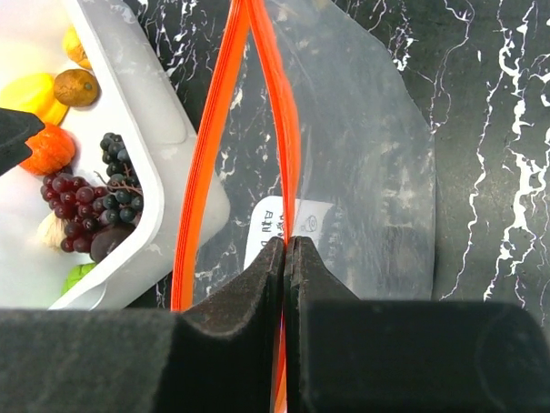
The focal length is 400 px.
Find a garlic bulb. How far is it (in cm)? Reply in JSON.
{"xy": [49, 235], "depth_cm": 51.1}
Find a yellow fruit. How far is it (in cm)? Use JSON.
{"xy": [25, 95], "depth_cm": 56.2}
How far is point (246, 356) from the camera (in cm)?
6.6
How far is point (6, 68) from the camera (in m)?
0.556
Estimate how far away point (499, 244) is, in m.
0.333
